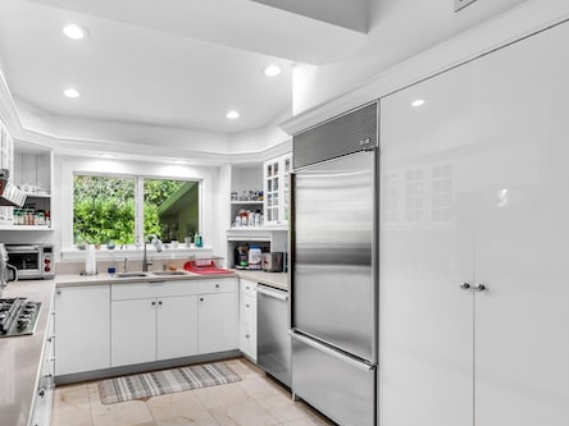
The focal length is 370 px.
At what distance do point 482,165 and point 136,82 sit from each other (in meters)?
2.52

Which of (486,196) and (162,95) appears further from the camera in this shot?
(162,95)

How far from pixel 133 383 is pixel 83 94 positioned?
253 centimetres

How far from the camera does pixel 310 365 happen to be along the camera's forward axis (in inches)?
101

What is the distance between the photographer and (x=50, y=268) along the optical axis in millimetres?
3208

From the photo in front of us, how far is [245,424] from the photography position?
2.39 meters

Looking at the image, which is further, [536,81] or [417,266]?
[417,266]

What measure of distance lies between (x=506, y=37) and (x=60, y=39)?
238 centimetres

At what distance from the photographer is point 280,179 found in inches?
149

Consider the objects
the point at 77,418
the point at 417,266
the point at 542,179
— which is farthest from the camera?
the point at 77,418

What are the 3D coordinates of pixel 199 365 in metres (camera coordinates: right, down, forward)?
(-0.84, 1.50, 3.42)

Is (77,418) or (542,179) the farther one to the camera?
(77,418)

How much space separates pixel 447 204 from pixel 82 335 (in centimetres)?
292

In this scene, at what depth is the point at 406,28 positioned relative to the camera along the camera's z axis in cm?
200

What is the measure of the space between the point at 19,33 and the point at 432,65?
2.34 metres

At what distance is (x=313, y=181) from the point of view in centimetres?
260

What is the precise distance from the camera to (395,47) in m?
2.06

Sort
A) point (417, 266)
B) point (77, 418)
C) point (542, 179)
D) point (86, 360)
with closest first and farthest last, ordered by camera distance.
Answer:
point (542, 179) < point (417, 266) < point (77, 418) < point (86, 360)

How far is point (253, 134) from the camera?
4.25 m

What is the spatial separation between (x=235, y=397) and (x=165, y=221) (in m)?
2.27

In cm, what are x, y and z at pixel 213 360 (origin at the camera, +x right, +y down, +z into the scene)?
(-73, 149, 355)

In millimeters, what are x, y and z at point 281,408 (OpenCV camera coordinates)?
(-33, 1453, 2640)

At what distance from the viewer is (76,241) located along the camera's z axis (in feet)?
12.0
